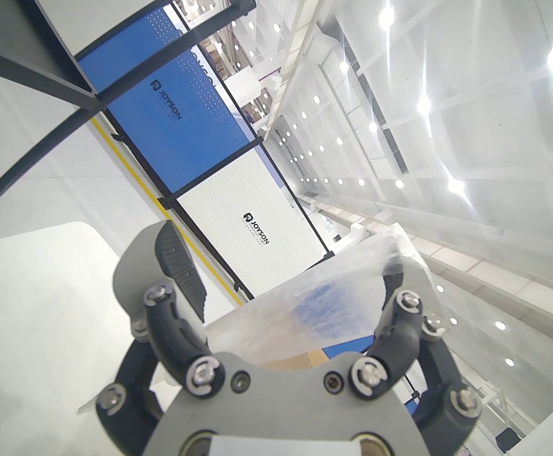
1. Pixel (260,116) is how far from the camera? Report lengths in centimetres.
1283.4 centimetres or so.
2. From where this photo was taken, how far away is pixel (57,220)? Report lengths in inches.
I'd estimate 42.1 inches.
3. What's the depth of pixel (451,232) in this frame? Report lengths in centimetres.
Close to 864.8 centimetres.
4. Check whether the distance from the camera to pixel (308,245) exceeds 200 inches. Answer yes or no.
No.
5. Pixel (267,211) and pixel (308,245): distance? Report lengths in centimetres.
About 59.0 centimetres, straight-line.
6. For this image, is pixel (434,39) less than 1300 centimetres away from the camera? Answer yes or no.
Yes.
